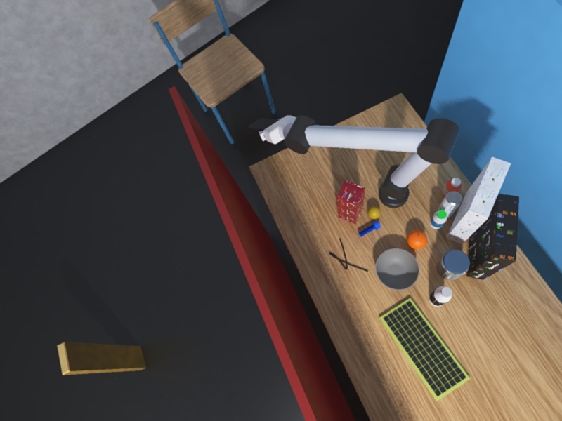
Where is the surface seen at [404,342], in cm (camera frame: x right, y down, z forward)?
(41.4, 44.4, 126.3)

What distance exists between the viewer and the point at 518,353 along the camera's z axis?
1211 millimetres

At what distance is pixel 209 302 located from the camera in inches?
91.46

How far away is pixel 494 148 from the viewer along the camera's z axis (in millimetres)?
1536

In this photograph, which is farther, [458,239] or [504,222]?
[458,239]

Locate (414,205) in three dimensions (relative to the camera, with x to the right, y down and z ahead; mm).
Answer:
(511, -18, 1445)

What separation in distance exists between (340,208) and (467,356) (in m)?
0.642

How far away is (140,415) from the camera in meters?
2.151

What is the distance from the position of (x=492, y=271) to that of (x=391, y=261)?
12.77 inches

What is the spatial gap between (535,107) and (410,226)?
1.834ft

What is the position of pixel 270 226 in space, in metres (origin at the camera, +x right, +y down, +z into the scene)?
(-0.071, 0.107, 2.439)

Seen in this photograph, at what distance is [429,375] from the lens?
1217mm

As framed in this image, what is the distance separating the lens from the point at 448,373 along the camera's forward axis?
1.212 metres

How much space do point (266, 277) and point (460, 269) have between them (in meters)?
0.646

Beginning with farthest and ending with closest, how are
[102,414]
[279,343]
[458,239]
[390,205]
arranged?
[102,414]
[390,205]
[458,239]
[279,343]

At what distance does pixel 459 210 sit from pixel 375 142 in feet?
1.632

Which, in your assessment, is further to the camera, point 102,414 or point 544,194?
point 102,414

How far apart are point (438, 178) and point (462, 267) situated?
39.2cm

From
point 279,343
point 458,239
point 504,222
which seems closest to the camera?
point 279,343

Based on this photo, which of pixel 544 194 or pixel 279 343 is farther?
pixel 544 194

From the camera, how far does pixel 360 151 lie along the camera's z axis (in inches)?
61.70

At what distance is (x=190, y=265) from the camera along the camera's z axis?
2433mm

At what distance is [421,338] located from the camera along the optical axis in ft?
4.129
